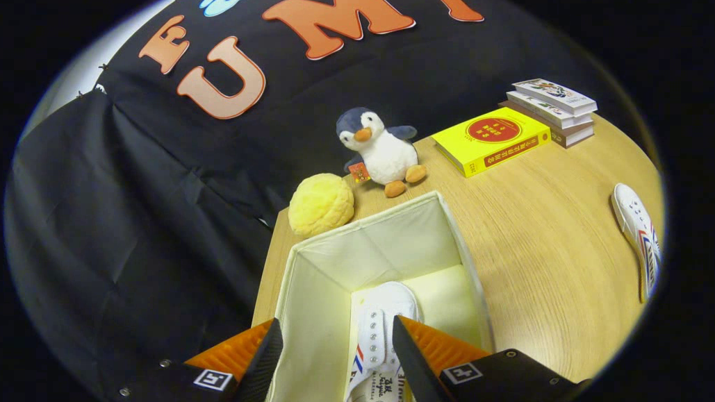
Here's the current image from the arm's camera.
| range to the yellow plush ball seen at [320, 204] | 0.467 meters |
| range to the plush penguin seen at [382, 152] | 0.475 meters |
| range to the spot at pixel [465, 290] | 0.267 meters |
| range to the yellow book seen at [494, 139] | 0.434 meters |
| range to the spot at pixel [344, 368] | 0.223 meters |
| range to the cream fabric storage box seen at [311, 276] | 0.266 meters |
